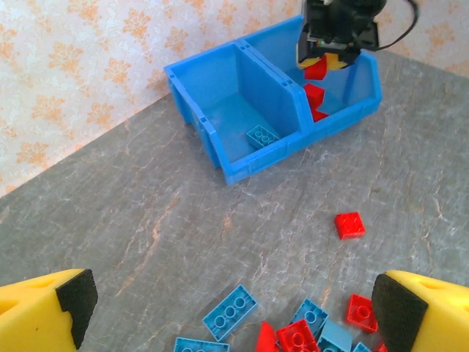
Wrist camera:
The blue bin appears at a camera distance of 594 mm.
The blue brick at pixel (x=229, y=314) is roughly 35 mm across.
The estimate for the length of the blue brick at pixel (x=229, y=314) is 64 mm.
